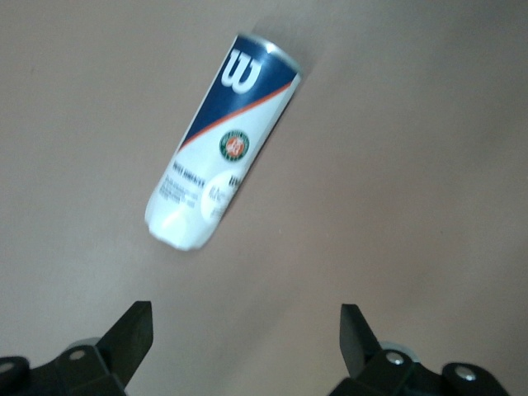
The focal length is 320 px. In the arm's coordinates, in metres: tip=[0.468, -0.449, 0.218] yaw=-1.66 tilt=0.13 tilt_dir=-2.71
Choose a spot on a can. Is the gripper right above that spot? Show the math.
Can: at (257, 78)
Going straight down, the gripper lands at: (246, 216)
Offset right in the picture ~ 0.015 m
Offset up in the picture ~ 0.145 m
Picture right, in the arm's axes = (cos(yaw), sin(yaw)) = (cos(-1.66), sin(-1.66)) = (-0.089, -0.996)
Picture up, in the arm's axes = (-sin(yaw), cos(yaw)) = (0.996, -0.089)
Move = offset right * picture right + offset up * picture up = 0.015 * (-0.089, -0.996) + 0.145 * (0.996, -0.089) = (0.143, -0.028) m
Target = tip + move = (0.468, -0.449) + (0.143, -0.028) = (0.611, -0.477) m
Length of the move = sqrt(0.143**2 + (-0.028)**2) = 0.146 m
Lined up (within 0.02 m)? 0.146 >= 0.02, so no
